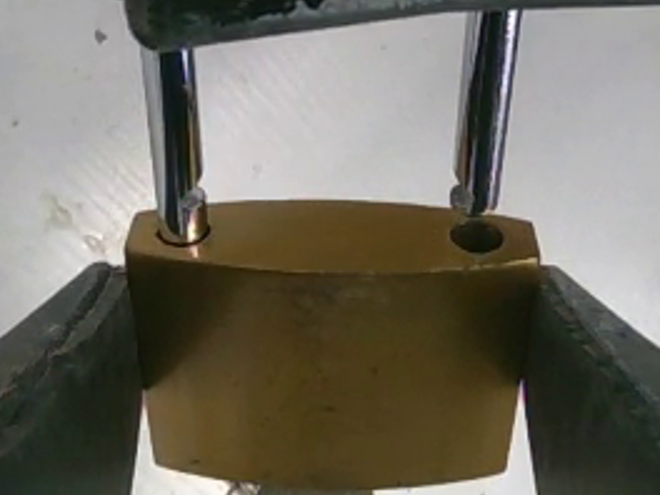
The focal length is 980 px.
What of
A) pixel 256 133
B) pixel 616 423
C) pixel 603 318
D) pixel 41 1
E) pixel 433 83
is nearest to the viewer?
pixel 616 423

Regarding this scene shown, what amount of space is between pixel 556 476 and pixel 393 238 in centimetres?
3.7

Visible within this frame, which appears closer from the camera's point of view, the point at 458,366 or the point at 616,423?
the point at 616,423

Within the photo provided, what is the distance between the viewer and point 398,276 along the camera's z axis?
0.420 ft

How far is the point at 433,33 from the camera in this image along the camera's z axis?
0.336 m

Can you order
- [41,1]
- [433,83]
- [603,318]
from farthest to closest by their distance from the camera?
[433,83] > [41,1] > [603,318]

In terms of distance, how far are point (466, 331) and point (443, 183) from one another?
0.203m

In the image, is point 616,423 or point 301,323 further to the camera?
point 301,323

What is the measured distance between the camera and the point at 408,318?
0.131 m

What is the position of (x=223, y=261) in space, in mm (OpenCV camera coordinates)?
(-14, 2, 130)

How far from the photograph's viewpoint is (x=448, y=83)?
337 millimetres

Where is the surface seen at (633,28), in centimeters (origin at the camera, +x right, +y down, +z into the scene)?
(12.1, -8.7, 38.2)

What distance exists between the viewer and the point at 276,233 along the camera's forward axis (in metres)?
0.137

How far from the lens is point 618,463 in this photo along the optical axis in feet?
0.307

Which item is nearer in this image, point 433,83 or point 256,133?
point 256,133

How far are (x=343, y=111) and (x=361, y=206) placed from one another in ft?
0.588

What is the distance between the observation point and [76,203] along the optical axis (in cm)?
27.4

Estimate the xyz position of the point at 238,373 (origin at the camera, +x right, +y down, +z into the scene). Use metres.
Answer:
(-0.012, 0.017, 0.136)

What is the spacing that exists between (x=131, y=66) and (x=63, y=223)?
0.165ft

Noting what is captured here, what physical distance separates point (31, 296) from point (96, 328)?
0.160m

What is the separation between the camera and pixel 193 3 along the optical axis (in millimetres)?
78

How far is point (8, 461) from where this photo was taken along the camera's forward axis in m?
0.085

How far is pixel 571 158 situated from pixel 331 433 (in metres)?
0.247
